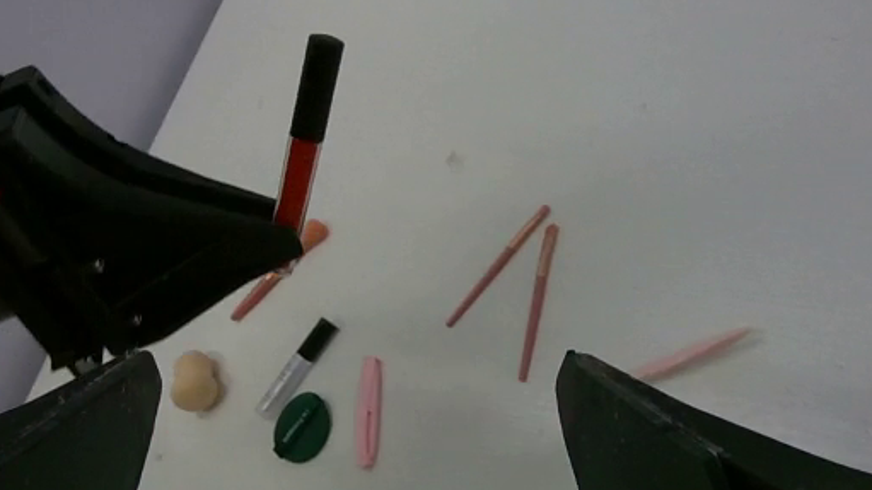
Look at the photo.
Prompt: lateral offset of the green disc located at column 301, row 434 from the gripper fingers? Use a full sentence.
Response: The arm's lateral step to align the jaws with the green disc located at column 301, row 434 is 0.039 m to the left.

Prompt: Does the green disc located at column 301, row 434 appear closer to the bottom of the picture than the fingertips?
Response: Yes.

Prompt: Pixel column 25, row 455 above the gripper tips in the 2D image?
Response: No.

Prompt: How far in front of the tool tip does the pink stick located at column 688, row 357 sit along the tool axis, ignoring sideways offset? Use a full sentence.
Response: Looking down the gripper's axis, the fingertips are behind the pink stick located at column 688, row 357 by 0.115 m.

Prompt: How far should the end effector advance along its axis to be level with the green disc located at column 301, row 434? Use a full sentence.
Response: Moving straight along its axis, the tool tip reaches the level of the green disc located at column 301, row 434 after 0.147 m.

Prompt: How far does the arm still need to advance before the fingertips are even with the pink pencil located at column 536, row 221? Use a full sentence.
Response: The pink pencil located at column 536, row 221 lies ahead of the gripper tips, along the gripper axis, by 0.235 m.

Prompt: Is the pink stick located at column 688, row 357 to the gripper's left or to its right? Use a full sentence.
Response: To grasp the pink stick located at column 688, row 357, the jaws have to slide right.

